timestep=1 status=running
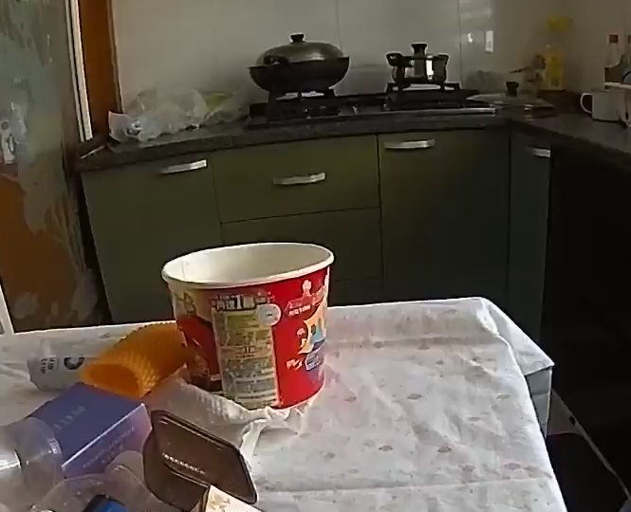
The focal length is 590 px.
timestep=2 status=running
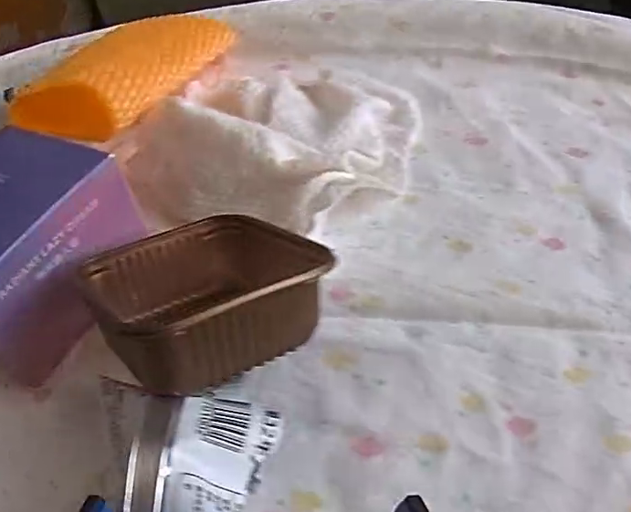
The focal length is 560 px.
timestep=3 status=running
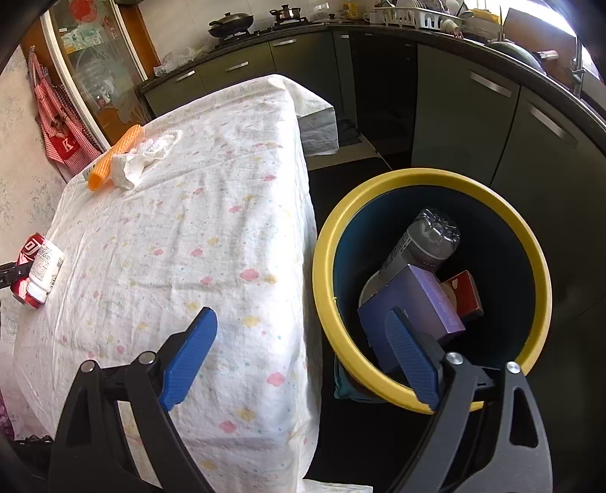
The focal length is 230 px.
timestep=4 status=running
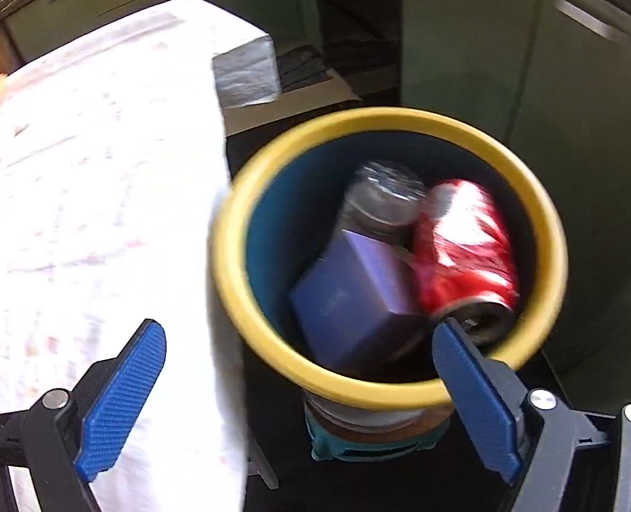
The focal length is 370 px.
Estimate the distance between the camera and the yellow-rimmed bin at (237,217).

Close to 0.8 ft.

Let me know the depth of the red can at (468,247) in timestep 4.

It's 0.7 ft away.

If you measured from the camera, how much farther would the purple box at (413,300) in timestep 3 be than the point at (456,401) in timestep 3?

The purple box at (413,300) in timestep 3 is farther by 0.5 ft.

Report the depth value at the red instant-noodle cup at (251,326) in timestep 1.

The red instant-noodle cup at (251,326) in timestep 1 sits about 1.3 ft away.

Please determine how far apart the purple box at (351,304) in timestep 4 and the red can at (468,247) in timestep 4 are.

Approximately 0.3 ft.

